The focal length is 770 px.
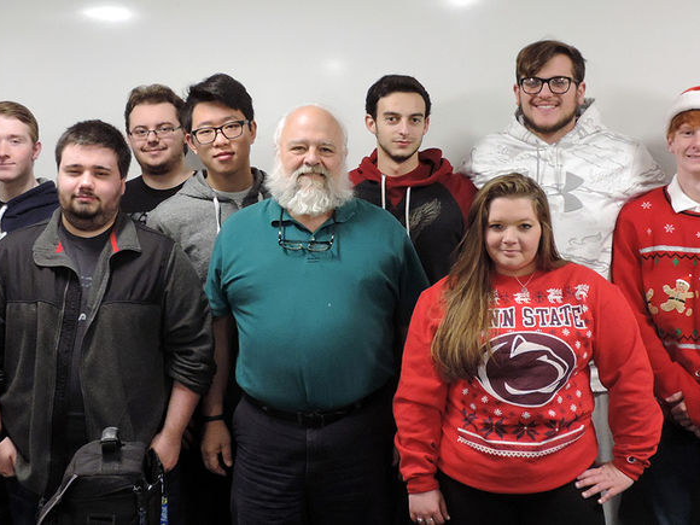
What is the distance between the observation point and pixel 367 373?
2.07 meters

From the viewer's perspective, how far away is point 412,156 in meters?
2.42

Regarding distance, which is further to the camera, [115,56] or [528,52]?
[115,56]

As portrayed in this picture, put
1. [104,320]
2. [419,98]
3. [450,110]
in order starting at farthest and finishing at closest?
[450,110] → [419,98] → [104,320]

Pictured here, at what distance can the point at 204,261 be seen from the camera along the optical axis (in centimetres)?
238

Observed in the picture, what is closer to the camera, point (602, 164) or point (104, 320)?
point (104, 320)

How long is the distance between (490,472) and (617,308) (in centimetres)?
51

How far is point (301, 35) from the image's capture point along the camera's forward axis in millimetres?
3027

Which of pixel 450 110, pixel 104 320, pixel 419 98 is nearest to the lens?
pixel 104 320

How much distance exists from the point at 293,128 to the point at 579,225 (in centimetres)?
95

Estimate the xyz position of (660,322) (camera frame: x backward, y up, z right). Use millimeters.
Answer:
(-2302, -184, 946)

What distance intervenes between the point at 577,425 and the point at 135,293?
1182 mm

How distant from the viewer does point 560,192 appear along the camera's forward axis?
2.43m

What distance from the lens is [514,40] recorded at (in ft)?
9.22

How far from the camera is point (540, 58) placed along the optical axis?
2367mm

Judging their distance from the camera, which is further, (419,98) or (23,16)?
(23,16)

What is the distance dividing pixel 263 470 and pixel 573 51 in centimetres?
156

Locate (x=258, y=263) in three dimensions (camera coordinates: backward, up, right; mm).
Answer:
(-2089, -3, -242)

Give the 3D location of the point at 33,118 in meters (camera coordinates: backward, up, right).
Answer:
(-2.85, 0.51, -1.13)

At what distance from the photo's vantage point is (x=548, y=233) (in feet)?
6.35

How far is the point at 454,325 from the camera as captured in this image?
189cm

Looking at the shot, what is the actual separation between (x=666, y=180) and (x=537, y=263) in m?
0.88

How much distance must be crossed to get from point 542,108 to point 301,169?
823 millimetres
